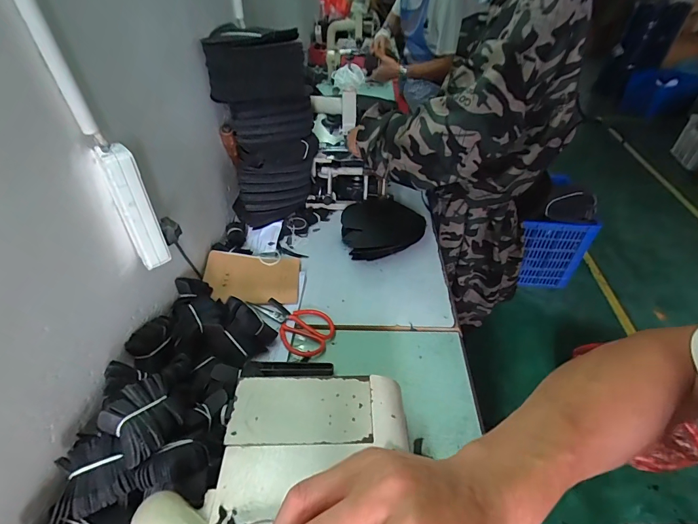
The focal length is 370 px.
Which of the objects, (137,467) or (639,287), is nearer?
(137,467)

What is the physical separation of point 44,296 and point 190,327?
24.1 centimetres

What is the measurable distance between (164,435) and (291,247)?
53.2cm

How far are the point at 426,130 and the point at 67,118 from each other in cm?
52.3

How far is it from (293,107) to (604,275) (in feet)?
5.43

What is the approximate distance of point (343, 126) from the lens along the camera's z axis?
918mm

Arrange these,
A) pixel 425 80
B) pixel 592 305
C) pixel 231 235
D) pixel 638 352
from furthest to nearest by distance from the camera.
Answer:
1. pixel 592 305
2. pixel 425 80
3. pixel 231 235
4. pixel 638 352

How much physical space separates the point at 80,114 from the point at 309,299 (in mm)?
475

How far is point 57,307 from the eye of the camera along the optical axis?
419mm

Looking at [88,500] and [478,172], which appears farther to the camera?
[478,172]

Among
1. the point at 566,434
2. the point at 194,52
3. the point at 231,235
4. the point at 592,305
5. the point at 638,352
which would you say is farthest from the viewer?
the point at 592,305

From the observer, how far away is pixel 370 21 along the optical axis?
2125 mm

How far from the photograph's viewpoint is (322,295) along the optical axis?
2.519ft

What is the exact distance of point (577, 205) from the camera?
1457 mm

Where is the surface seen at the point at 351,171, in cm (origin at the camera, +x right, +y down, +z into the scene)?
(0.6, -23.7, 96.5)

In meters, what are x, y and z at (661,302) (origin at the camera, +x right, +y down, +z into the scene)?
(1.418, 0.183, 1.666)

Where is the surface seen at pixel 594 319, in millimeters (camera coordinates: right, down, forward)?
(1082, 255, 1613)

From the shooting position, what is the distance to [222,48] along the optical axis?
68.0 cm

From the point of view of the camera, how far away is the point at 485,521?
19.0 cm

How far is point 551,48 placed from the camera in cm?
55.9

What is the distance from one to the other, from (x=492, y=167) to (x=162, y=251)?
628mm

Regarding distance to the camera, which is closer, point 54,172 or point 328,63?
point 54,172

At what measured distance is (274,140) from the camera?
2.693 feet
